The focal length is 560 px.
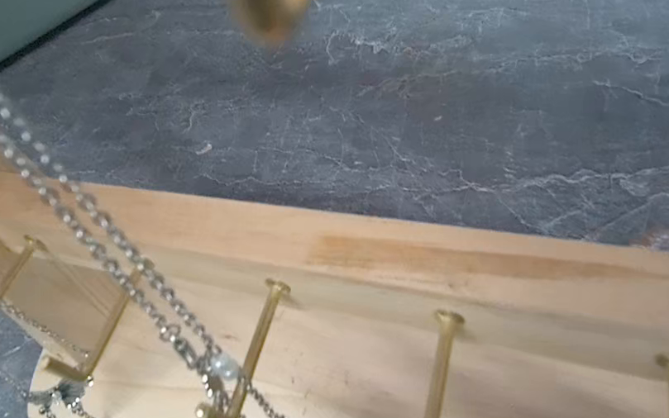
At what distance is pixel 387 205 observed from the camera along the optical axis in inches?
9.64

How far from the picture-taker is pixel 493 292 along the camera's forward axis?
0.11 m

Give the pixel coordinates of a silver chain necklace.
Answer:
[55, 183]

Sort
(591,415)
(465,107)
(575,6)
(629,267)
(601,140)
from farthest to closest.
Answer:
1. (575,6)
2. (465,107)
3. (601,140)
4. (591,415)
5. (629,267)

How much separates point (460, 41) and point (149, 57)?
0.645ft

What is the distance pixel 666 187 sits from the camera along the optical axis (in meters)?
0.22

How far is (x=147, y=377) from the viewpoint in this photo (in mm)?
209

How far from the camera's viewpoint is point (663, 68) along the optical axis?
0.837 feet

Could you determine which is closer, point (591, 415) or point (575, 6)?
point (591, 415)

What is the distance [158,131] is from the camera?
308 millimetres

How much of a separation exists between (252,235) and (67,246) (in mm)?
61

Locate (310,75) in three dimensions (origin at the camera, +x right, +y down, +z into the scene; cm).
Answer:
(-1.4, -7.0, 30.6)

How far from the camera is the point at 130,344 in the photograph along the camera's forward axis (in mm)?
218

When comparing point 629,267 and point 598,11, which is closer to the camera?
point 629,267

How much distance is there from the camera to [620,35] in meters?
0.27

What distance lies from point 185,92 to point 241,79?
0.04 m

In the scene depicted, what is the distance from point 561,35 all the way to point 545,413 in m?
0.18

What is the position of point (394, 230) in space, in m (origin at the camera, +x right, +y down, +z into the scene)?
(0.013, 0.004, 0.124)
